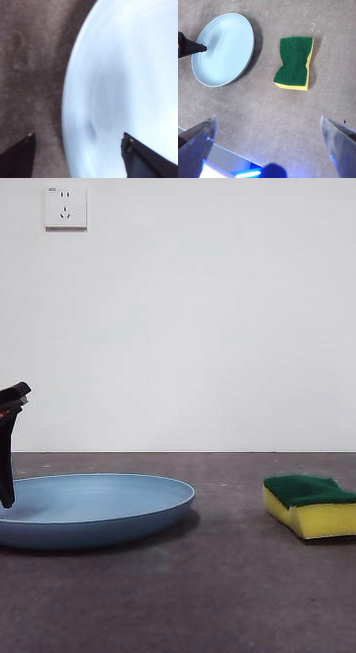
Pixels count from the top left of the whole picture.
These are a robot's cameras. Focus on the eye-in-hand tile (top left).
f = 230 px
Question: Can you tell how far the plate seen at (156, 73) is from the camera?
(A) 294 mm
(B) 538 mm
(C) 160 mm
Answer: C

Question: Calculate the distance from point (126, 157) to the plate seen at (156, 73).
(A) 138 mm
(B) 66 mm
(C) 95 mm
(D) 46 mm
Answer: B

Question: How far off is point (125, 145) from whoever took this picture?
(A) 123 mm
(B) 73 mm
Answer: A

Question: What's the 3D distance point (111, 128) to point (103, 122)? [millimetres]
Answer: 7 mm

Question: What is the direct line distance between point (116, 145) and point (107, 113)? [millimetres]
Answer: 22 mm

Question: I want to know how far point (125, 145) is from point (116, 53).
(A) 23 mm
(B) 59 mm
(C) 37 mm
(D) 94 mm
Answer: B

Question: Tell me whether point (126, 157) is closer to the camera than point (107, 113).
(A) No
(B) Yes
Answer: B

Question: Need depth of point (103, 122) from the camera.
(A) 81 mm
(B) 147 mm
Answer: B

